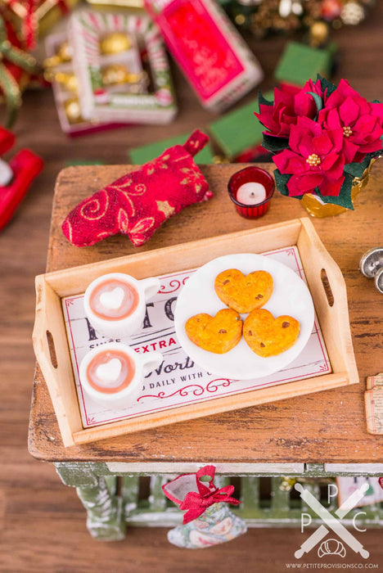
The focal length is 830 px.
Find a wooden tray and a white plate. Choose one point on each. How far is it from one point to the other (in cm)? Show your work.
Wooden tray: at (175, 262), depth ≈ 13.0 cm
White plate: at (277, 305), depth ≈ 12.2 cm
Difference in the image plane ≈ 1.7 cm
Depth difference = 13.0 − 12.2 = 0.8 cm
Distance = √(difference in the image plane² + depth difference²) = √(1.7² + 0.8²) = 1.9 cm
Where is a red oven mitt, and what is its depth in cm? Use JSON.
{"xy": [141, 197], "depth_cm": 13.1}
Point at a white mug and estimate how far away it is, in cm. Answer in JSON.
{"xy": [115, 373], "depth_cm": 11.7}
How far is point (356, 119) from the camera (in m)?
0.117
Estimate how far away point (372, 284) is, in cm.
13.0
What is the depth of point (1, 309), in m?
0.195
